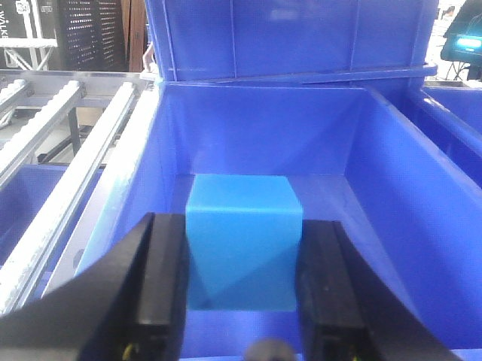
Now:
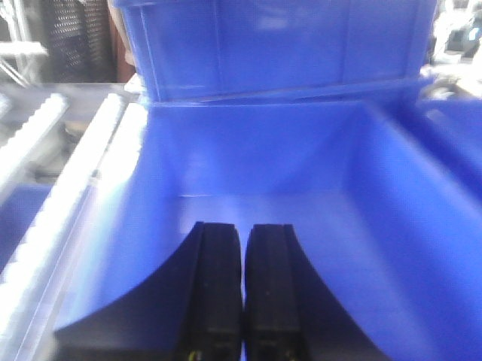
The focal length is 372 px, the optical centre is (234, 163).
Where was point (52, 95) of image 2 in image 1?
[70, 82]
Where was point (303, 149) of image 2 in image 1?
[309, 133]
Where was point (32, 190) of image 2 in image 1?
[45, 172]
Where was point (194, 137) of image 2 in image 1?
[206, 117]
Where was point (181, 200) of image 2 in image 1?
[188, 177]
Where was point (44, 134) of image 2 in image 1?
[60, 117]
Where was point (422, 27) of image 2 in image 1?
[425, 20]
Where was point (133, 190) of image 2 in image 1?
[150, 154]
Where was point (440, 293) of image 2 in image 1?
[433, 259]
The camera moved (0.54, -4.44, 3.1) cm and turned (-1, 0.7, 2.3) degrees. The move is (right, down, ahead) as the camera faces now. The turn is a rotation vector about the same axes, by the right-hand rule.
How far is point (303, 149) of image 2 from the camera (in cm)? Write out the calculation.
Match in image 1: (309, 133)
Lens distortion: small
Without the rotation = (309, 133) rotated by (1, -0.7, -2.3) degrees = (303, 124)
Disparity in y = 124 - 149 = -25 px
Pixels from centre = 124 - 163 = -39 px
Depth = (focal length * move down - pixels from centre * move ahead) / disparity = (372 * (-4.44) - (-39) * 3.1) / (-25) = (-1651.68 - (-120.9)) / (-25) = -1530.78 / (-25) = 61.2 cm
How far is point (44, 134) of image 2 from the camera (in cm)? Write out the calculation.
Match in image 1: (60, 117)
Lens distortion: small
Without the rotation = (60, 117) rotated by (1, -0.7, -2.3) degrees = (52, 117)
Disparity in y = 117 - 134 = -17 px
Pixels from centre = 117 - 163 = -46 px
Depth = (focal length * move down - pixels from centre * move ahead) / disparity = (372 * (-4.44) - (-46) * 3.1) / (-17) = (-1651.68 - (-142.6)) / (-17) = -1509.08 / (-17) = 88.8 cm
